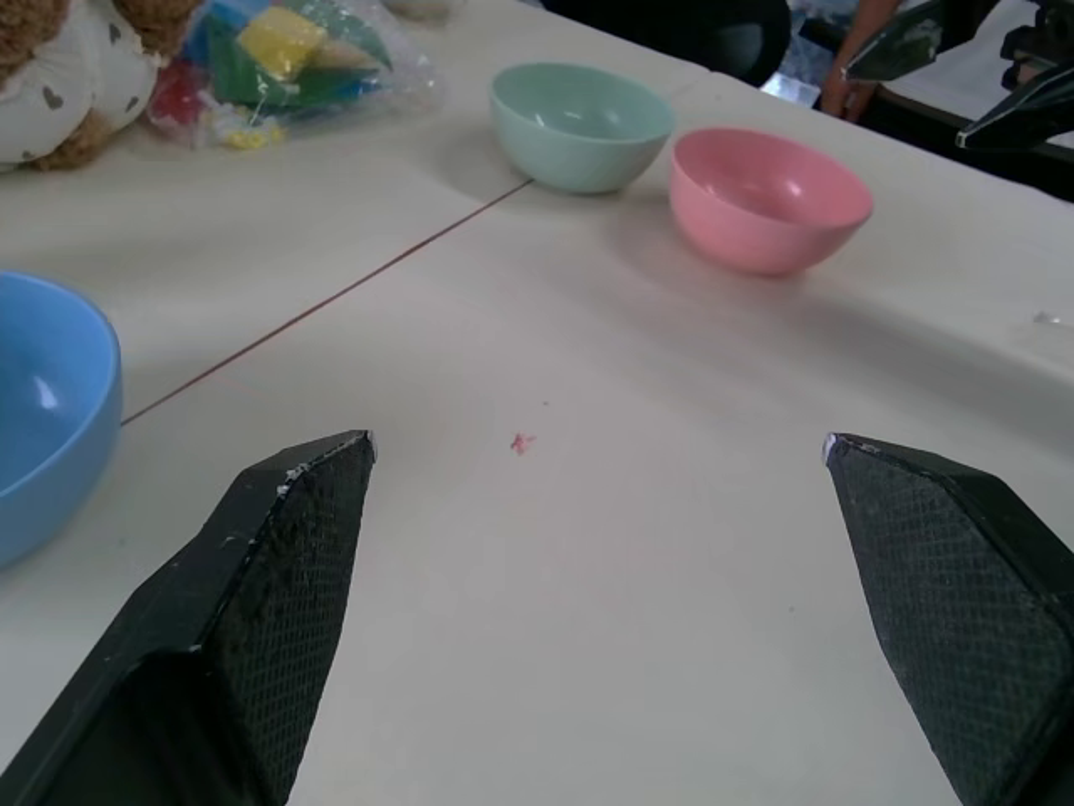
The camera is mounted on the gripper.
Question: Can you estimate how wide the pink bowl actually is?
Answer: roughly 11.1 cm

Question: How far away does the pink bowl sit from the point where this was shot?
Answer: roughly 44.8 cm

